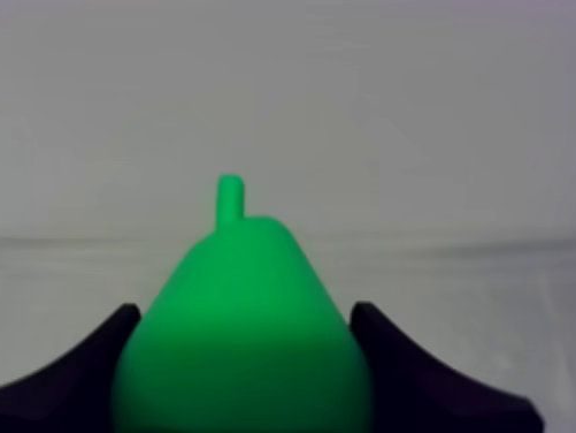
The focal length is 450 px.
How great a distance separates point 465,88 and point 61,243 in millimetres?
460

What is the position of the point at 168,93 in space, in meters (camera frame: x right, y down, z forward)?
(-0.106, -0.110, 0.380)

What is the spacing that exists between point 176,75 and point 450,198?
0.316 meters

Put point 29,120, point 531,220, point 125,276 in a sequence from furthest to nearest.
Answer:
point 531,220, point 125,276, point 29,120

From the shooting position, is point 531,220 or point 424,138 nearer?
point 424,138

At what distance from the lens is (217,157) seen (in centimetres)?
41.7

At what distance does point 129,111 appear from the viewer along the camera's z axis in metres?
0.386

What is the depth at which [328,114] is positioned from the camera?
403 mm

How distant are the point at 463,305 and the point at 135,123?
390 mm

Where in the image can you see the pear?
(244,356)

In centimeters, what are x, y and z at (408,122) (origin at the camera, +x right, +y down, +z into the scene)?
(11.6, -9.0, 41.3)

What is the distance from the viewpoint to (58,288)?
43.0 cm

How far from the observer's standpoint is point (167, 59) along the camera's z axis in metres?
0.361

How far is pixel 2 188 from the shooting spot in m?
0.419

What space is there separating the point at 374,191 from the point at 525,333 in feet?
0.791

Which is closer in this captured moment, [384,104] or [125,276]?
[384,104]

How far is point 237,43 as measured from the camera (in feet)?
1.174

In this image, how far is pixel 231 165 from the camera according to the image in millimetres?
434
